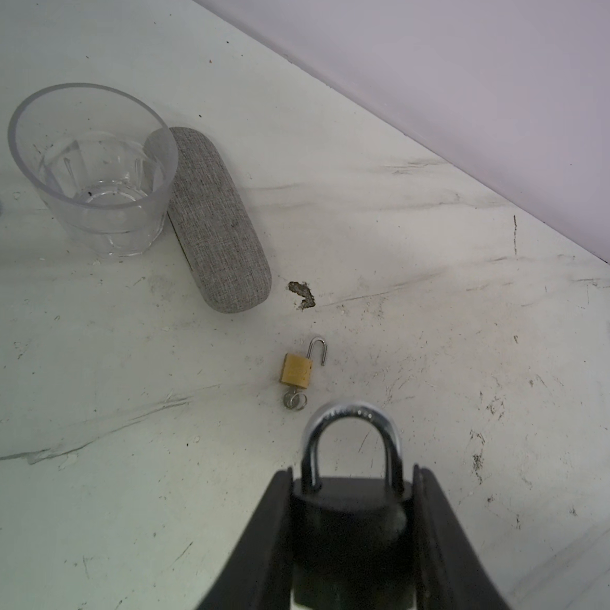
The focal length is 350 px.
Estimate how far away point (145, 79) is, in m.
0.34
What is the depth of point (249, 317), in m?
0.31
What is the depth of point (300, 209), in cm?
37.5
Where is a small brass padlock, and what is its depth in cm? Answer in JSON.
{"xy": [296, 374], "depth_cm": 30.6}
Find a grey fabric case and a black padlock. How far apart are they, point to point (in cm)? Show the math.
Grey fabric case: at (216, 234), depth ≈ 28.4 cm
Black padlock: at (351, 515), depth ≈ 7.7 cm
Offset across the image ≈ 14.3 cm
Depth offset = 28.4 - 7.7 = 20.7 cm
Total distance = √(offset across the image² + depth offset²) = √(14.3² + 20.7²) = 25.2 cm
